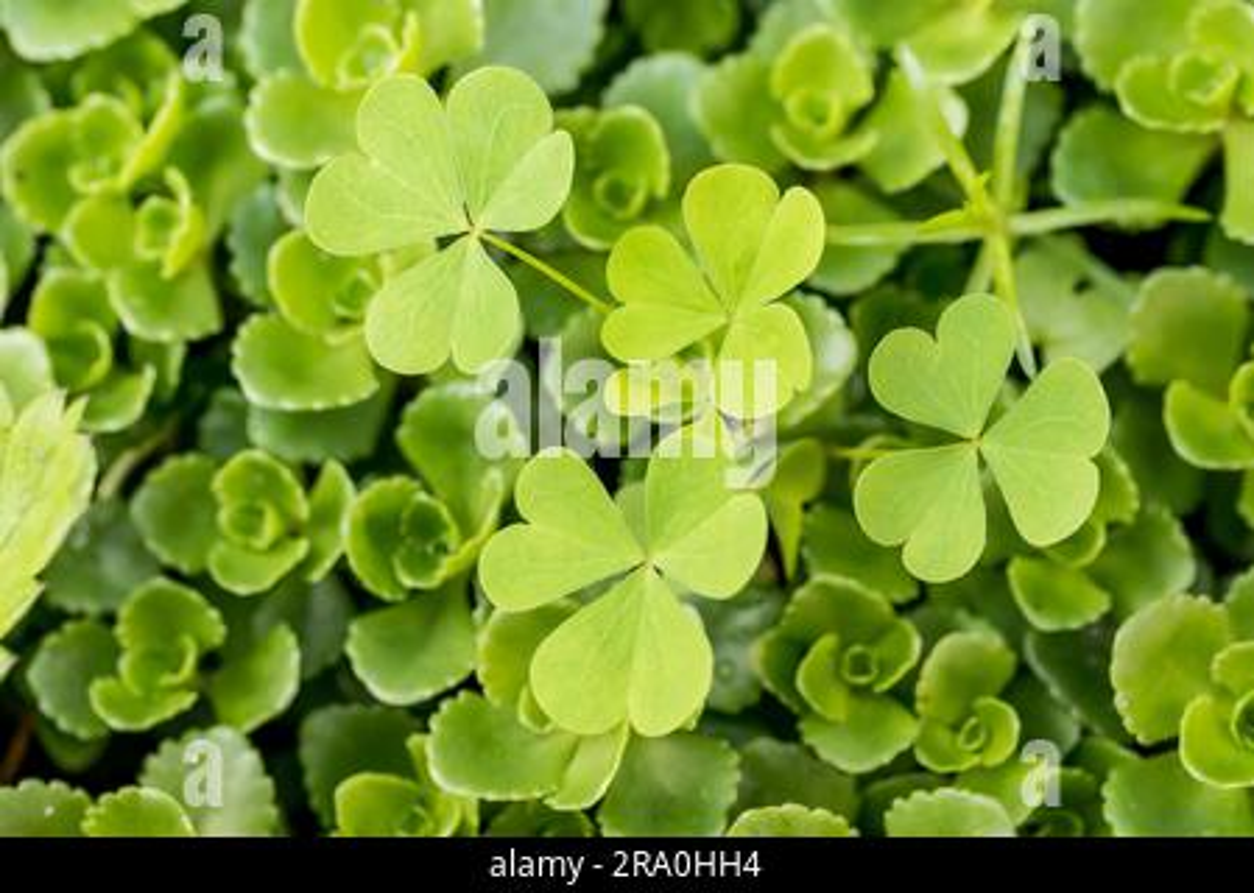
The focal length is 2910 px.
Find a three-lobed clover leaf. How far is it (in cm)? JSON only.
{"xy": [442, 202], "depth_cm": 21.1}
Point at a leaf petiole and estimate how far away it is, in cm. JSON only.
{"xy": [548, 272], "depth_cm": 21.0}
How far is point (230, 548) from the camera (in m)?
0.244
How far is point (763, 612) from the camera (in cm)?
23.9
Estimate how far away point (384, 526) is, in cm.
24.1
